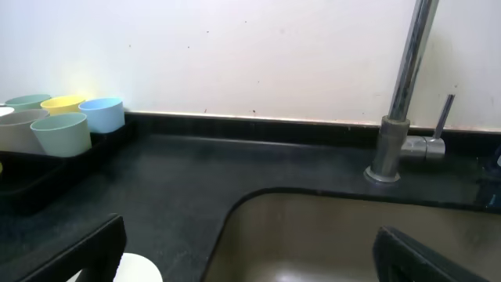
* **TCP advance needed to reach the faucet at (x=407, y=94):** 25.4 centimetres.
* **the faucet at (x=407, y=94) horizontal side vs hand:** Right.
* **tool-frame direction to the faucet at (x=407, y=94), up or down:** Down.
